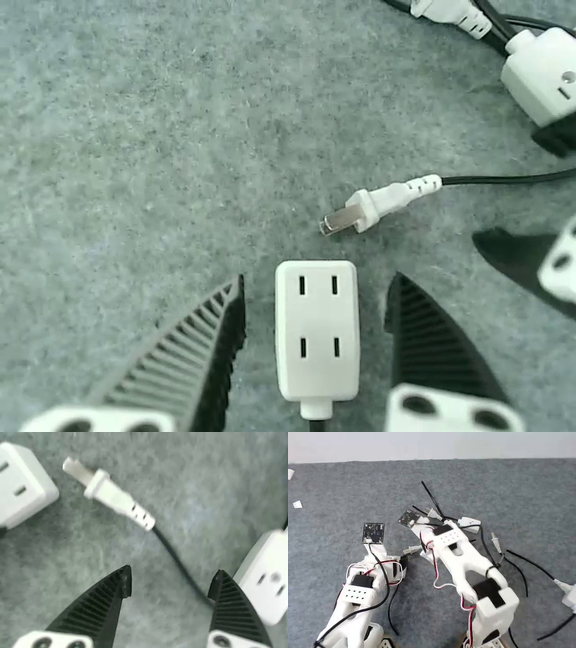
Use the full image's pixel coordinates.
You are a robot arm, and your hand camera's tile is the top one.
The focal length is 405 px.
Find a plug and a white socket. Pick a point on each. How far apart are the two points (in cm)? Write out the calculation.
Plug: pixel (378, 203), depth ≈ 16.3 cm
White socket: pixel (317, 327), depth ≈ 14.5 cm
Offset in the image plane ≈ 5.2 cm
Depth offset = 16.3 − 14.5 = 1.8 cm
Distance = √(offset in the image plane² + depth offset²) = √(5.2² + 1.8²) = 5.5 cm
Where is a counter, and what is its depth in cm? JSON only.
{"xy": [135, 135], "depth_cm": 17.8}
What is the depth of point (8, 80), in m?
0.179
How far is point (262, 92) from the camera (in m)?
0.190
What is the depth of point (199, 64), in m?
0.190
